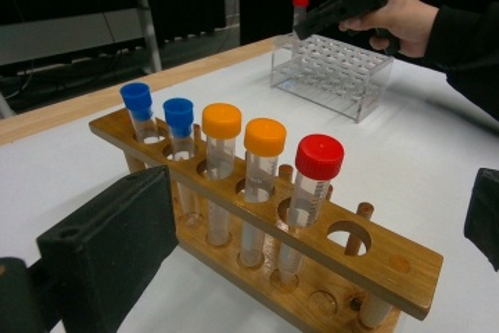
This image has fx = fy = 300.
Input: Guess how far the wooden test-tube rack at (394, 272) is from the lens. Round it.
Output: 5 inches
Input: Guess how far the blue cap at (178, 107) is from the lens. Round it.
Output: 7 inches
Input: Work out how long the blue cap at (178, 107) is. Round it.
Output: 1 inch
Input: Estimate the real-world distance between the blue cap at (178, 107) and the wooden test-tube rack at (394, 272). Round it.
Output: 6 inches
